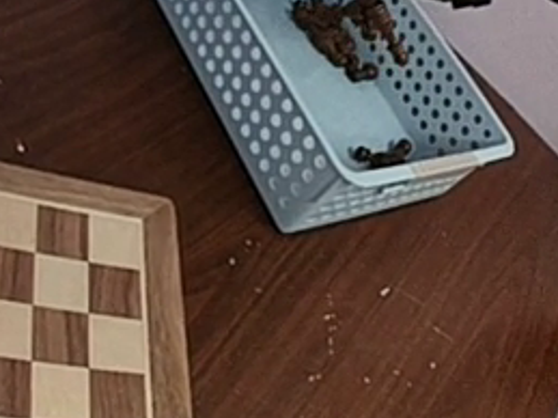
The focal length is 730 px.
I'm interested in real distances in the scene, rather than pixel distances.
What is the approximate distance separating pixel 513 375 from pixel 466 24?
454 mm

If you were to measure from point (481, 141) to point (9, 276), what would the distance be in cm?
39.5

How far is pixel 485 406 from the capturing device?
0.52 m

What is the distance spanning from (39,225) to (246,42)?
0.637 ft

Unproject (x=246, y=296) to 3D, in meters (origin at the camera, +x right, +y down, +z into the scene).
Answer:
(-0.020, 0.055, 0.458)

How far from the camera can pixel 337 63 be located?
639 mm

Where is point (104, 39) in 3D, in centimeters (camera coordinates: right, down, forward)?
(-12.8, -12.4, 51.3)

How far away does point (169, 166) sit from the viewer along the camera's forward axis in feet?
1.58

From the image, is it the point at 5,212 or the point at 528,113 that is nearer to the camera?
the point at 5,212

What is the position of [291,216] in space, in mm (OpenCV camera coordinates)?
(9, 5, 483)

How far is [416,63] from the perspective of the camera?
0.62 metres

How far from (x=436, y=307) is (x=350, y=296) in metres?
0.08

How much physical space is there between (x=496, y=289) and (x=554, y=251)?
0.12 meters

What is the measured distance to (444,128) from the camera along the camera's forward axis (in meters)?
0.61

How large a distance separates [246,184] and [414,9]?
0.773ft

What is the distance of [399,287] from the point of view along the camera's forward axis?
21.03 inches

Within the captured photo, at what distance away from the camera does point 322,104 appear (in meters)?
0.60

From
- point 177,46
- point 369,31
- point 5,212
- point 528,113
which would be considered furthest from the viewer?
point 528,113

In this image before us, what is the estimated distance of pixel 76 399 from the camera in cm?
33.6

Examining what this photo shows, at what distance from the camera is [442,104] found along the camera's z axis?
610 millimetres

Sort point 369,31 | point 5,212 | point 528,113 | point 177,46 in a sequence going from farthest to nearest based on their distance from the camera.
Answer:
point 528,113, point 369,31, point 177,46, point 5,212

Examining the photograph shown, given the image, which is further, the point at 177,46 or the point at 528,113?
the point at 528,113
